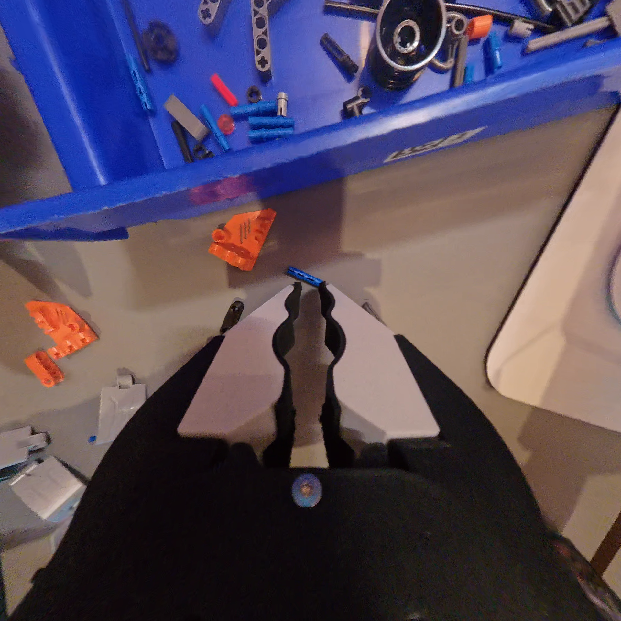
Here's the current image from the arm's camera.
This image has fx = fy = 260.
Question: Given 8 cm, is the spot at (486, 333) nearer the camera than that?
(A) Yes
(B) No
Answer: B

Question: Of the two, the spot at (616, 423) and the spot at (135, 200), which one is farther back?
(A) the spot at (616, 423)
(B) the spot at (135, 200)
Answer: A

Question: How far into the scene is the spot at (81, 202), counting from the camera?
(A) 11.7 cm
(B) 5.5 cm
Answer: B

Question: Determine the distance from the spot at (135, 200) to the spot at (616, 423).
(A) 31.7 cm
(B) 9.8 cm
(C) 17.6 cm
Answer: A

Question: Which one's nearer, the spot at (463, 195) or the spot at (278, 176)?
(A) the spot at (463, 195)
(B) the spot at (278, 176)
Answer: B

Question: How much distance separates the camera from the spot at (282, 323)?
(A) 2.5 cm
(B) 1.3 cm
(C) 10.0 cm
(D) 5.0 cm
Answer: C

